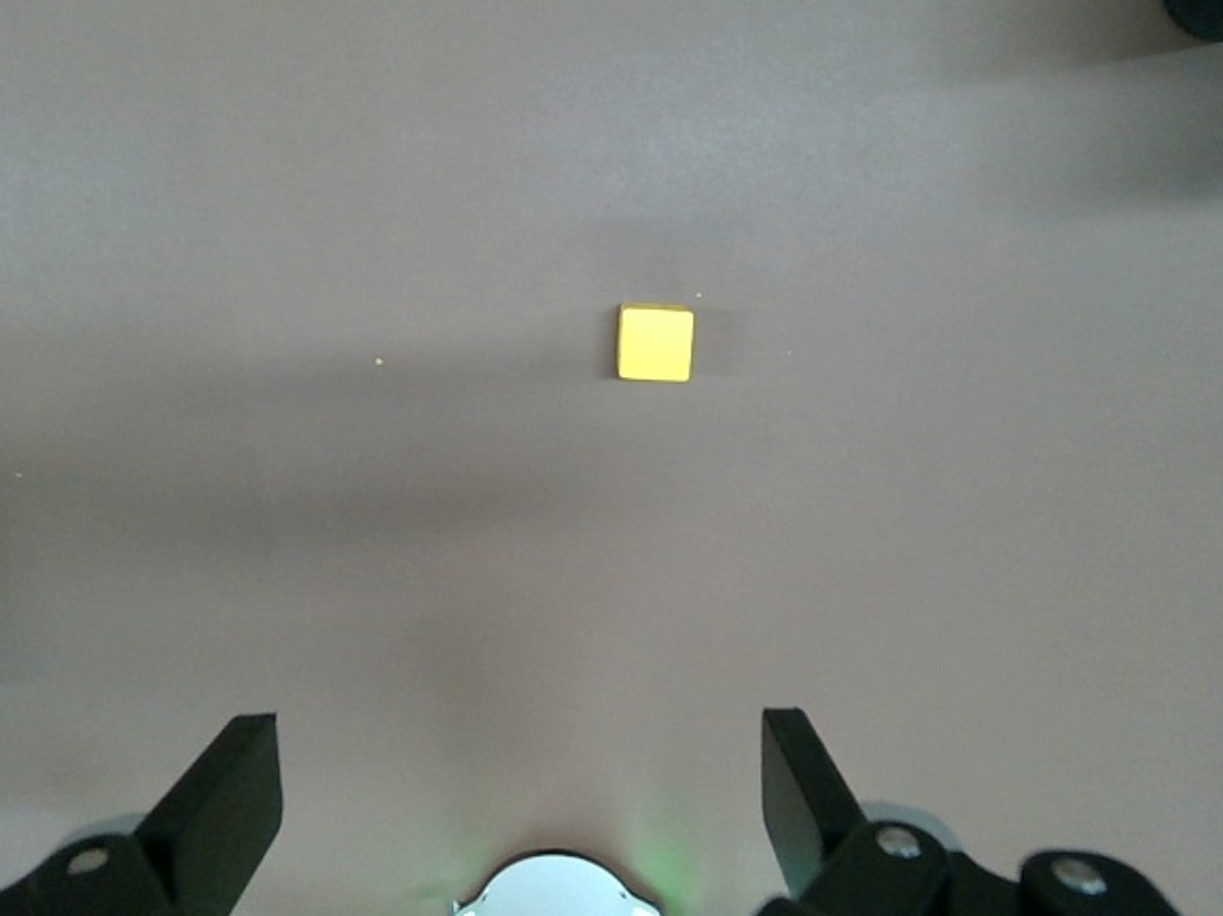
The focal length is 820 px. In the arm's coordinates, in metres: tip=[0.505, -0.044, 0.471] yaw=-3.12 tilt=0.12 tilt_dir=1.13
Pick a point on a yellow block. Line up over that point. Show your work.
Yellow block: pixel (651, 333)
Where the gripper would land: (588, 366)
Error right in the picture ≈ 0.046 m
Error up in the picture ≈ 0.030 m
Picture right, in the arm's axes = (cos(yaw), sin(yaw)) = (cos(-3.12), sin(-3.12)) = (-1.000, -0.022)
Picture up, in the arm's axes = (-sin(yaw), cos(yaw)) = (0.022, -1.000)
Move = error right * picture right + error up * picture up = 0.046 * (-1.000, -0.022) + 0.030 * (0.022, -1.000) = (-0.045, -0.031) m
Goal = tip + move = (0.505, -0.044) + (-0.045, -0.031) = (0.460, -0.075) m
Length of the move = sqrt((-0.045)^2 + (-0.031)^2) = 0.055 m
Lined up to begin with (within 0.02 m)? 0.055 >= 0.02, so no
